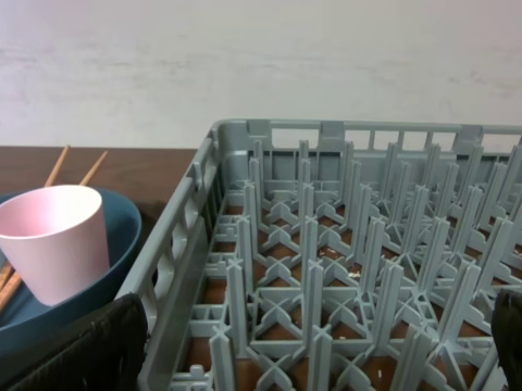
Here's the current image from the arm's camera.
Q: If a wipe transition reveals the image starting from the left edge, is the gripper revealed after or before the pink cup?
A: after
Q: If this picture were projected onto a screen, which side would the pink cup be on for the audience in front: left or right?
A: left
